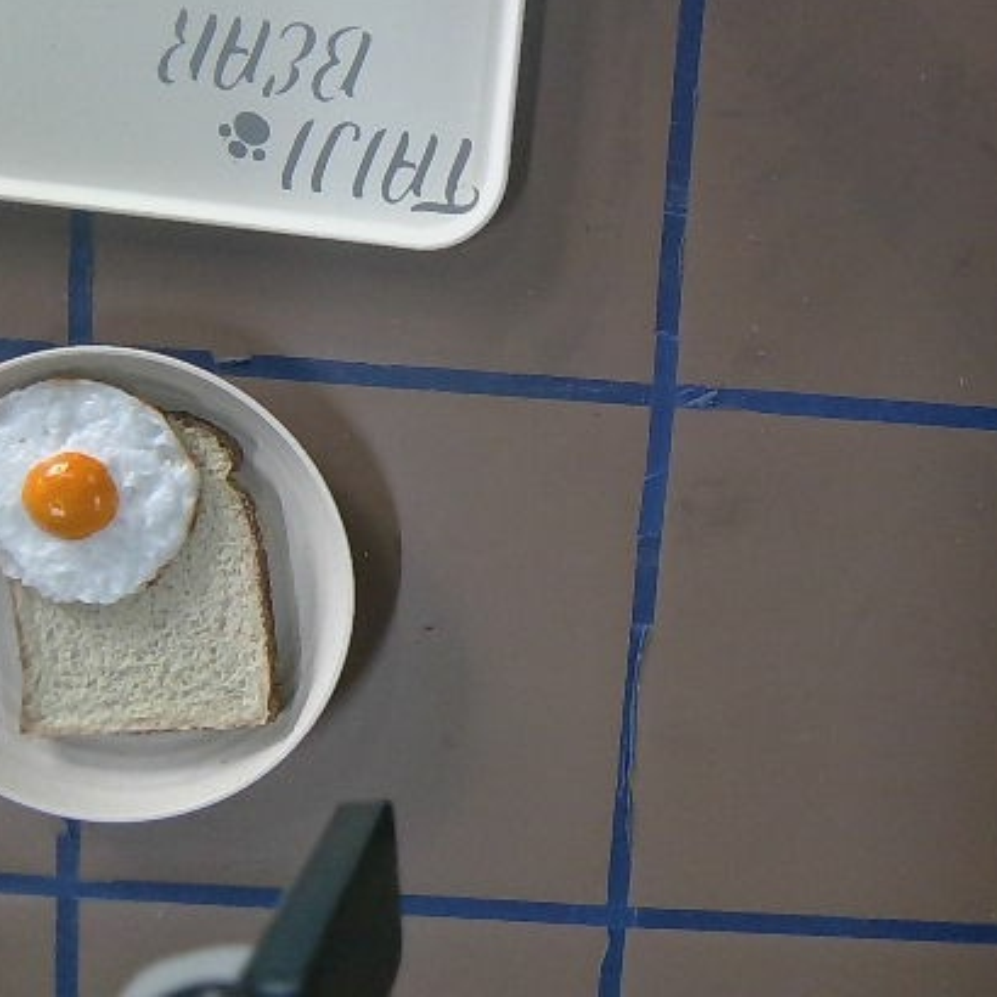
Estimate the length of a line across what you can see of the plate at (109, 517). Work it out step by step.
Real size: about 19.9 cm
Endpoints: (109, 348), (109, 820)
Apparent size = 820 - 348 = 472 px
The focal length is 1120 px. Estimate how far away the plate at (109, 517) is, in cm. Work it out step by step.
Depth = focal length * real size / apparent size = 1120 * 19.9 / 472 = 47.2 cm
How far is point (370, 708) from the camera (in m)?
0.493
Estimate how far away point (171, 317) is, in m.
0.469
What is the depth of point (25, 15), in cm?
45.1
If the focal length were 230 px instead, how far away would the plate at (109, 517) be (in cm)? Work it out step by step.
Depth = focal length * real size / apparent size = 230 * 19.9 / 472 = 9.7 cm
